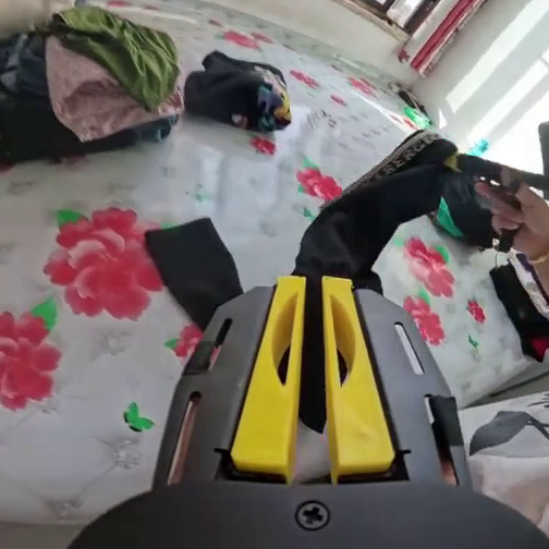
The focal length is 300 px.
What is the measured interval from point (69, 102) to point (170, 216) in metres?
0.263

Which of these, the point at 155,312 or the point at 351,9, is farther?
the point at 351,9

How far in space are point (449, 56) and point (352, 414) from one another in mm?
2486

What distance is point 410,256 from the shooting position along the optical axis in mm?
749

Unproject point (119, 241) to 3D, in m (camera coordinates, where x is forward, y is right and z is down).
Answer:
(0.450, -0.244, -0.051)

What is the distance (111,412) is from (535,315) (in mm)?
1104

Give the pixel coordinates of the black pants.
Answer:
[360,227]

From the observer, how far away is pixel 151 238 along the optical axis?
0.474m

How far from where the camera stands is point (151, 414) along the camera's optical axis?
1.107 ft

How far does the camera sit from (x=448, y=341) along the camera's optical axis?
0.625m

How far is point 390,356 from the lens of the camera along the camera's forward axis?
0.270 feet

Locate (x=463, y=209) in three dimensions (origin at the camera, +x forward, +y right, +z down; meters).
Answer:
(0.836, 0.593, -0.211)

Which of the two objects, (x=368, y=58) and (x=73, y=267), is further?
(x=368, y=58)

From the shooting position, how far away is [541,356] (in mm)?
740

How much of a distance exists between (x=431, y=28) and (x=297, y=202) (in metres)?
1.881

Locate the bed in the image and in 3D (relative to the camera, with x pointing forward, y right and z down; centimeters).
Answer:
[65, 401], at (30.6, -25.5, 14.8)

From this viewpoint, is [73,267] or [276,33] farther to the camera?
[276,33]

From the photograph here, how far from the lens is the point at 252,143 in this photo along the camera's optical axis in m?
0.740

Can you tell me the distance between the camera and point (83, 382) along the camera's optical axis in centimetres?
32.7
